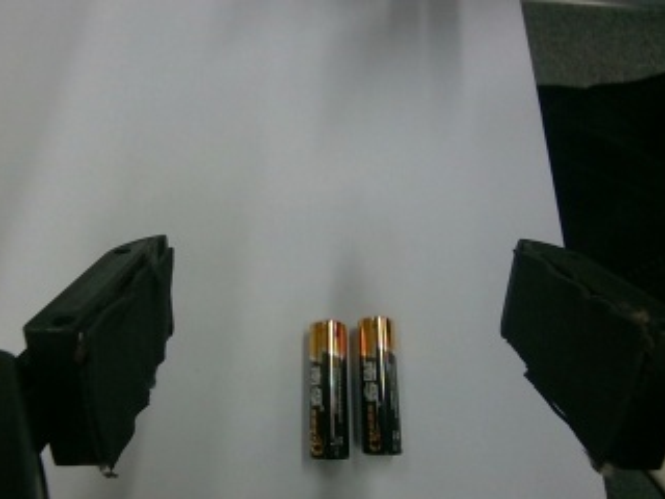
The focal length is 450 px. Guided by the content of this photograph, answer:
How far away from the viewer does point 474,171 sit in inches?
8.65

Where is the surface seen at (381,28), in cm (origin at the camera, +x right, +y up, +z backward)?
(2.7, 12.4, -25.4)

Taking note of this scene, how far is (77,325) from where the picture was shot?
0.203ft

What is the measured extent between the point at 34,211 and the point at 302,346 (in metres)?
0.139

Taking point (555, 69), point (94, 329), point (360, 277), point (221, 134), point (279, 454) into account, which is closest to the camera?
point (94, 329)

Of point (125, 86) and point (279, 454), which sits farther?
point (125, 86)

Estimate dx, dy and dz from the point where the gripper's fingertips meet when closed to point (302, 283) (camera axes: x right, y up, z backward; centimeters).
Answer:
(-1.4, -0.7, -7.9)

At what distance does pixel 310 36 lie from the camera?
24.9cm

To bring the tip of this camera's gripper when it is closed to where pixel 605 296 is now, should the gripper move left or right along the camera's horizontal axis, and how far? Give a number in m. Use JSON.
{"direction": "right", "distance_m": 0.043}

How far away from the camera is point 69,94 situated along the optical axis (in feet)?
0.737

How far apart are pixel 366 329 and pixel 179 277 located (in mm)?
82

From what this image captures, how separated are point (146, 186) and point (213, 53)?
87 mm

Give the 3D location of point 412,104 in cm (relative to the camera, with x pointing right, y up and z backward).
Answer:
(4.0, 7.4, -23.4)

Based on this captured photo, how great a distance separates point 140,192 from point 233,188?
0.044m

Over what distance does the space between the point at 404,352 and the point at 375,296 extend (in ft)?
0.084

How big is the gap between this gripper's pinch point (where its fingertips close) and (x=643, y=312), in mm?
63

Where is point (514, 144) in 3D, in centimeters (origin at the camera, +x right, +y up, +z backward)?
(8.8, 5.1, -22.7)

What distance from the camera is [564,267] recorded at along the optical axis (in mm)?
85

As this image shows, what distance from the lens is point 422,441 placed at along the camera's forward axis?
172 mm

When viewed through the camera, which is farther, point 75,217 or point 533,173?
point 533,173

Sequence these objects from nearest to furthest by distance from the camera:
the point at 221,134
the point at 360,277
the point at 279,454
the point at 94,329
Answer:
the point at 94,329 → the point at 279,454 → the point at 360,277 → the point at 221,134

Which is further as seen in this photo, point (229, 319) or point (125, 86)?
point (125, 86)

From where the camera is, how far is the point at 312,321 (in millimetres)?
187

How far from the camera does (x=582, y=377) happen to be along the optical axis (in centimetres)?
7.7

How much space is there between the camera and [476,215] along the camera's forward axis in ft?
0.692

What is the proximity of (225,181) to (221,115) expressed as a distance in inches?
1.55

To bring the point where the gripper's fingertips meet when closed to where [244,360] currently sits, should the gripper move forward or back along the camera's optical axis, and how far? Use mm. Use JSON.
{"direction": "forward", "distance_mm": 65}
